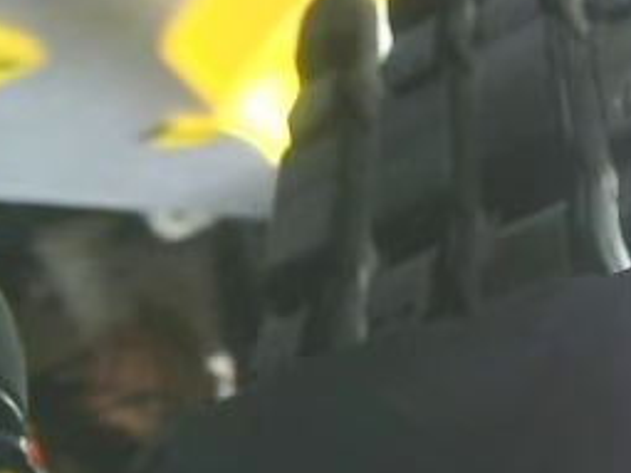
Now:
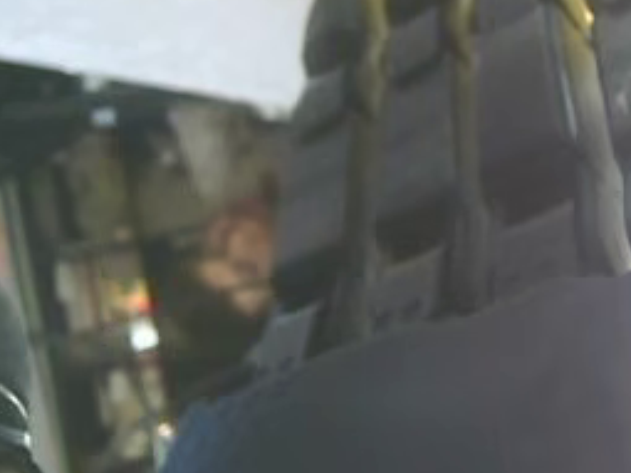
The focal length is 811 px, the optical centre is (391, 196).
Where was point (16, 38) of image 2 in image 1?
out of view
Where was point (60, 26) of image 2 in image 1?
out of view
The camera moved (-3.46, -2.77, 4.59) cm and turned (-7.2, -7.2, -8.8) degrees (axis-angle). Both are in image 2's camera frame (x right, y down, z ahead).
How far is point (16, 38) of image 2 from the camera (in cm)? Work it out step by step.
Match in image 1: out of view, so can't triangulate
Estimated depth: about 30.5 cm
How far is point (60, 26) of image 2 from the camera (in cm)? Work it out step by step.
Match in image 1: out of view, so can't triangulate
Estimated depth: about 30.5 cm
